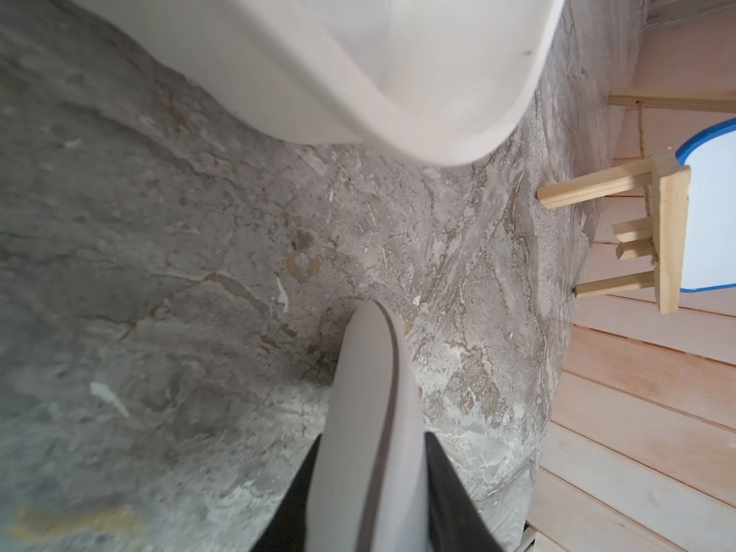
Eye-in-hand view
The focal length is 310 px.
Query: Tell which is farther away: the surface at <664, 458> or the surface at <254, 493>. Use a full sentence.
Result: Of the two, the surface at <664, 458> and the surface at <254, 493>, the farther is the surface at <664, 458>.
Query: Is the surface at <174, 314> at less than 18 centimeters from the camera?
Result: yes
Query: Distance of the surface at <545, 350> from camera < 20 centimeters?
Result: no
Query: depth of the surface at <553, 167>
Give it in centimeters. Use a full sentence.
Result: The surface at <553, 167> sits 27.4 centimeters from the camera.
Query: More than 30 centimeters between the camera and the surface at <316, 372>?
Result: no
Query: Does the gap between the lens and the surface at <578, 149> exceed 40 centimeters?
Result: no
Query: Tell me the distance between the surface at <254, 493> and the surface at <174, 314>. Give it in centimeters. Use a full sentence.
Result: The surface at <254, 493> and the surface at <174, 314> are 7.6 centimeters apart.
